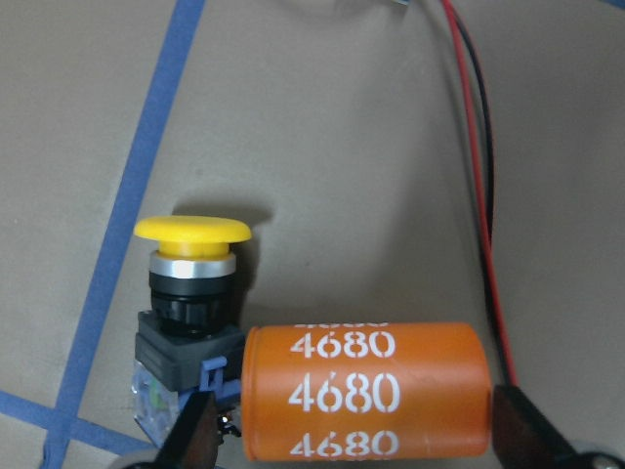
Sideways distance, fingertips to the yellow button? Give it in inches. 2.1 to the left
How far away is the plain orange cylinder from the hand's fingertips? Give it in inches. 0.8
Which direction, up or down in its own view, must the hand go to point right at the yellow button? up
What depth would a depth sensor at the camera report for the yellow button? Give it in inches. 5.6
